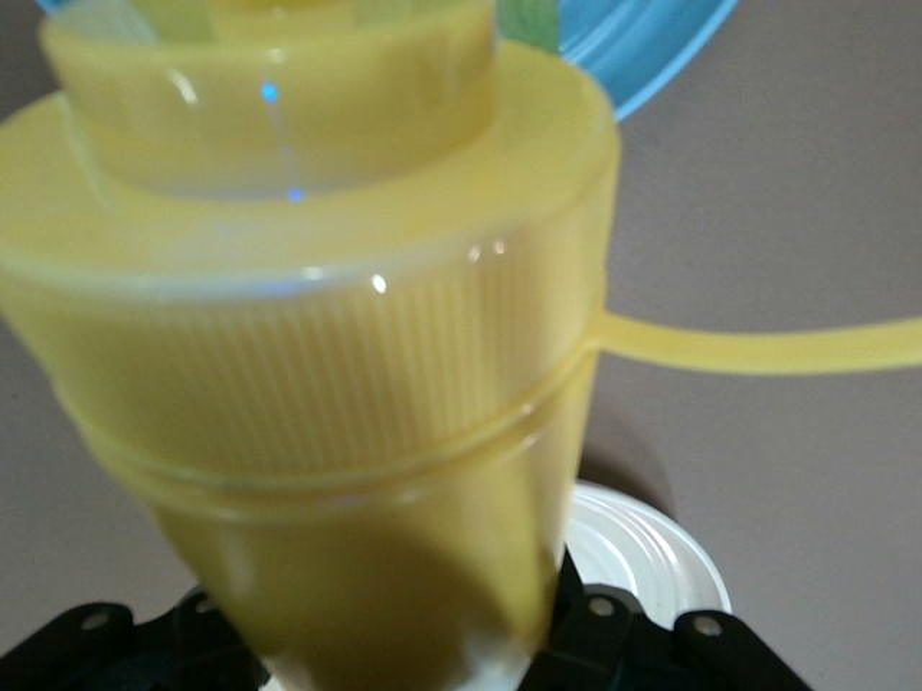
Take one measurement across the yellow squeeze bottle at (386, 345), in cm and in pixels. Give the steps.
Real span ~ 16.3 cm
Edge pixels: (29, 345), (594, 345)
Apparent span = 594 - 29 = 565 px
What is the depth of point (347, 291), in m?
0.12
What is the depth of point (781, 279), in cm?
20.1
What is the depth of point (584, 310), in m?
0.20
